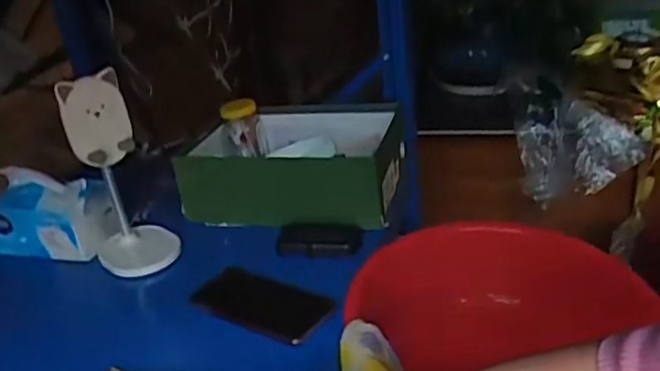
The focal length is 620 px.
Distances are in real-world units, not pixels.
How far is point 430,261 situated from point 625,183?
103.2cm

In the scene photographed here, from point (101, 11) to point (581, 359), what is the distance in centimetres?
115.7

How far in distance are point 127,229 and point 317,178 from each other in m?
0.285

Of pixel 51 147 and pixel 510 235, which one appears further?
pixel 51 147

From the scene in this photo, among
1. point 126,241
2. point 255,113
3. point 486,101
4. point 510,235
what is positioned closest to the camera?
point 510,235

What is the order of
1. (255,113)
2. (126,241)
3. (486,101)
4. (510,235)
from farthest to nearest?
(486,101) > (255,113) > (126,241) > (510,235)

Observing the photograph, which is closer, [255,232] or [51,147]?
[255,232]

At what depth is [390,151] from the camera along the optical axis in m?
0.921

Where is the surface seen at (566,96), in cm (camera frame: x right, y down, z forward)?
(53.4, -20.1, 139.5)

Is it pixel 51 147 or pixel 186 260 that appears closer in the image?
pixel 186 260

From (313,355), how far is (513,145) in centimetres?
111.9

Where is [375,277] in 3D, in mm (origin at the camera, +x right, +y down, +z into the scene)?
(53, 109, 728)

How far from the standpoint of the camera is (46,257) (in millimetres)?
878

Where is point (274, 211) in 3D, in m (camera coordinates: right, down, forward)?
(-0.085, 0.040, 0.935)

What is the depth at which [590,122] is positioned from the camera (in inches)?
51.73

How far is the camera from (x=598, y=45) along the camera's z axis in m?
1.529

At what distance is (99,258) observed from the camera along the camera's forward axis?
846mm

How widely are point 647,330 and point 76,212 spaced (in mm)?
727

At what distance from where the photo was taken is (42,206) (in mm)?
842

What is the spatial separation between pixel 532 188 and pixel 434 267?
74.7cm

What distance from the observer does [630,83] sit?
131.9 cm

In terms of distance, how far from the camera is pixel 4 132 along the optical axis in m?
1.210

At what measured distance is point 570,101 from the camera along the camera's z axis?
141.7 cm
